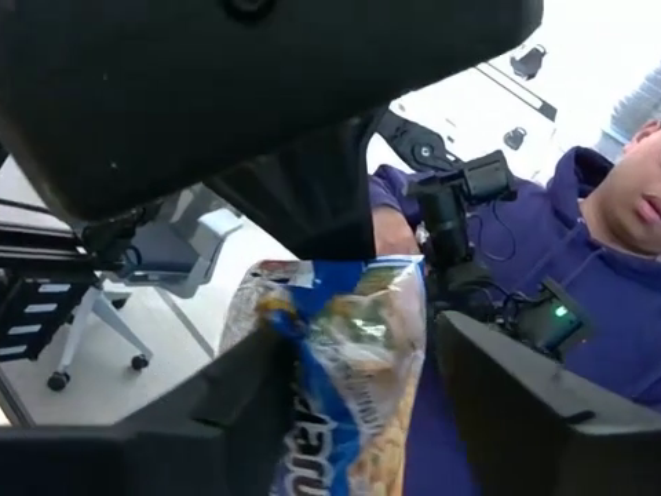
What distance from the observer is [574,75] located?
3.104 m

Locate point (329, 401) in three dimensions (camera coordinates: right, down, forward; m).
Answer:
(0.000, 0.033, 0.097)

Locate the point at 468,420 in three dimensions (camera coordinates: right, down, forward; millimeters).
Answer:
(28, 35, 89)

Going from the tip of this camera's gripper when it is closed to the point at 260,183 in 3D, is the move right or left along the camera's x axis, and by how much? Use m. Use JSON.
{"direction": "left", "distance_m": 0.028}

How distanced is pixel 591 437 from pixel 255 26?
0.060 metres

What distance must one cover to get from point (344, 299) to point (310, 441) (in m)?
0.033

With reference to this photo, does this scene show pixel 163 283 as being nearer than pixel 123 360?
Yes

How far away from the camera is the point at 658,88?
283.2cm

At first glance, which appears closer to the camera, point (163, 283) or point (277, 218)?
point (277, 218)

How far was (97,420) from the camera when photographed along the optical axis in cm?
149.1

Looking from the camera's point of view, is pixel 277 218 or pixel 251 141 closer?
pixel 251 141

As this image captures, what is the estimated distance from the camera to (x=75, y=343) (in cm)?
165.4

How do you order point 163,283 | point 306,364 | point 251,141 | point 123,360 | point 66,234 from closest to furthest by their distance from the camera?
point 251,141, point 306,364, point 66,234, point 163,283, point 123,360

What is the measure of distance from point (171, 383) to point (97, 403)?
37.0cm

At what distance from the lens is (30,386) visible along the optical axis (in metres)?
1.419

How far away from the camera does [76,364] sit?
161.6cm

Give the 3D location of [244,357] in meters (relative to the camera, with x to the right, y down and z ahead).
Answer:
(-0.015, 0.020, 0.080)

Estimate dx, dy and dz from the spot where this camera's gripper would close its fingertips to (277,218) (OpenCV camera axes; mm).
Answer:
(-24, -28, 15)

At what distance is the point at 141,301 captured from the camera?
7.232 ft

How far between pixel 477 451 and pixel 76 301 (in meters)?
0.733

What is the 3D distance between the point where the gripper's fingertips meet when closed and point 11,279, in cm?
62.8

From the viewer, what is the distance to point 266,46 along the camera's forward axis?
40 millimetres

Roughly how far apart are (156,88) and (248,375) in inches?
1.90

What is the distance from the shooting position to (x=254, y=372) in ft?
0.243

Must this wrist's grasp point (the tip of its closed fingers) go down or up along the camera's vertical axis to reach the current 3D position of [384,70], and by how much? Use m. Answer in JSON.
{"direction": "up", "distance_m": 0.037}

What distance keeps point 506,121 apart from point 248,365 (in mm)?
3538

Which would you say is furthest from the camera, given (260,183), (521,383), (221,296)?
(221,296)
